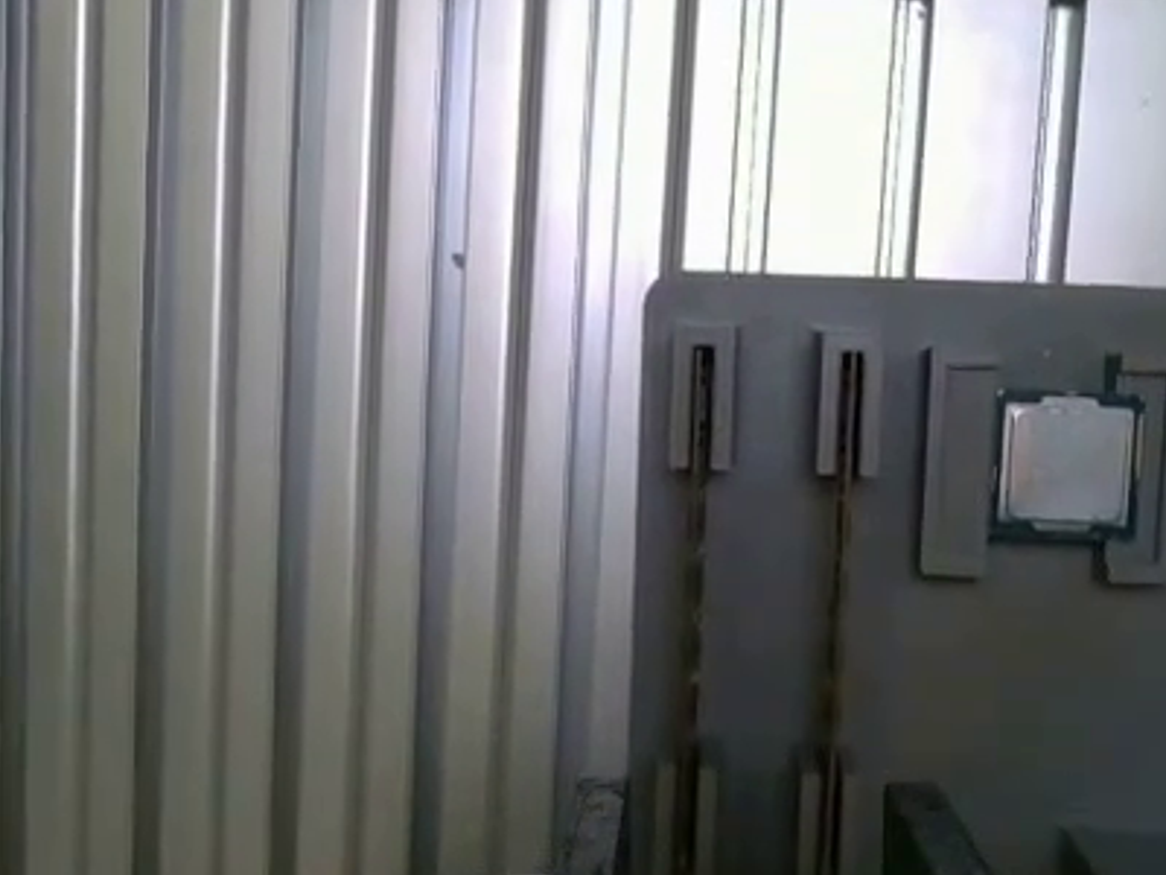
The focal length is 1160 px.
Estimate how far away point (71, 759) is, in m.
0.321
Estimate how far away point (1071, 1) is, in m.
0.295
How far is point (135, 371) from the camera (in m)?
0.311
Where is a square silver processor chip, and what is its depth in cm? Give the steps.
Pixel: (1068, 444)
Endpoints: (1063, 535), (1071, 395)
Size in pixels = √((1071 − 1063)² + (535 − 395)²) = 140 px
Actual size ≈ 3.5 cm
Distance = focal length × actual size / size in pixels = 1160 × 3.5 / 140 = 29.0 cm
